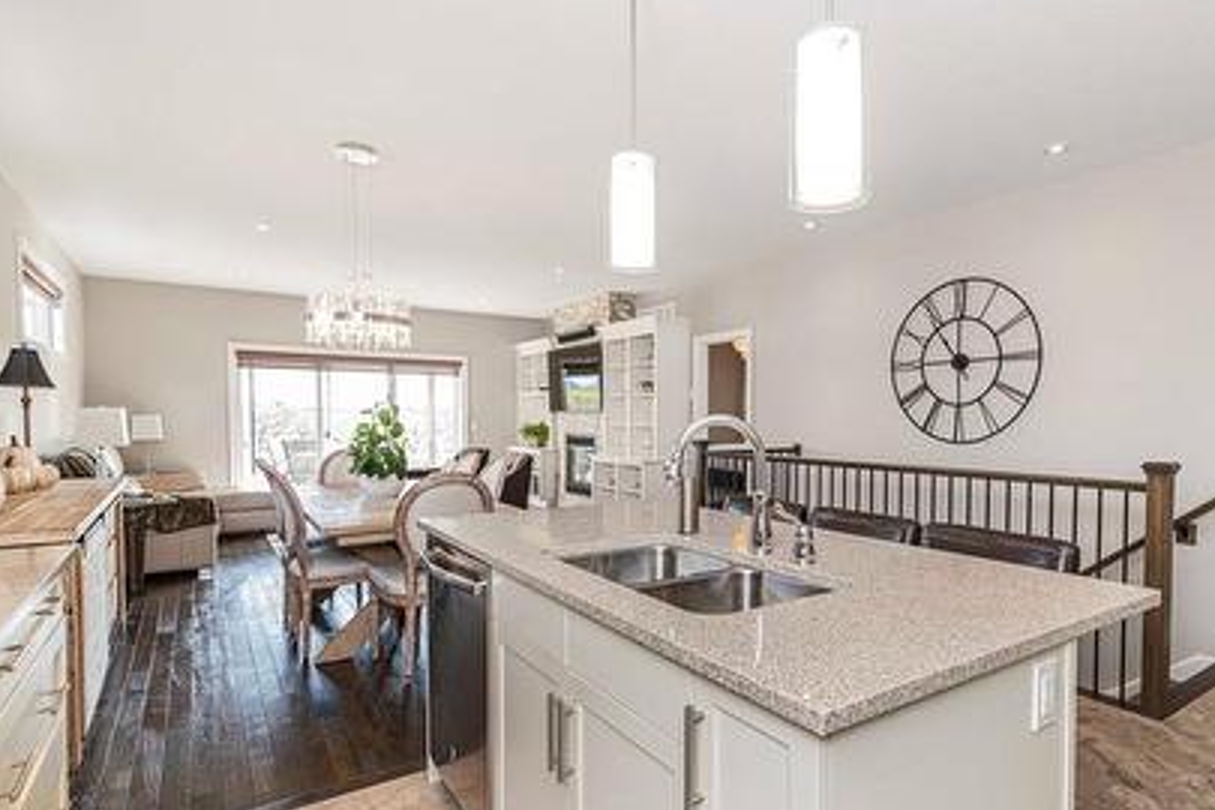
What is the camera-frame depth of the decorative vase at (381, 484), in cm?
434.4
